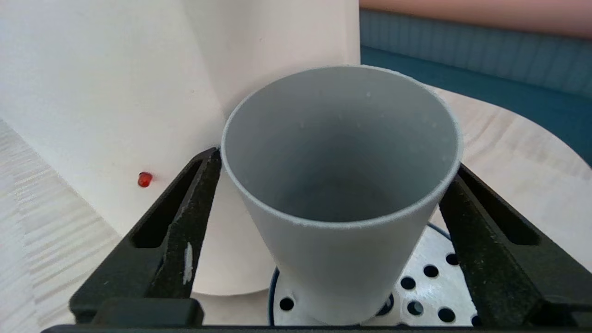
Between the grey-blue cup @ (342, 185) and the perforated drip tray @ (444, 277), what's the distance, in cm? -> 8.3
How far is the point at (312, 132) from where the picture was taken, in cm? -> 13.1
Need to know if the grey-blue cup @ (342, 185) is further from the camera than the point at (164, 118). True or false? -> true
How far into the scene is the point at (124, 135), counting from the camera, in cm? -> 12.2
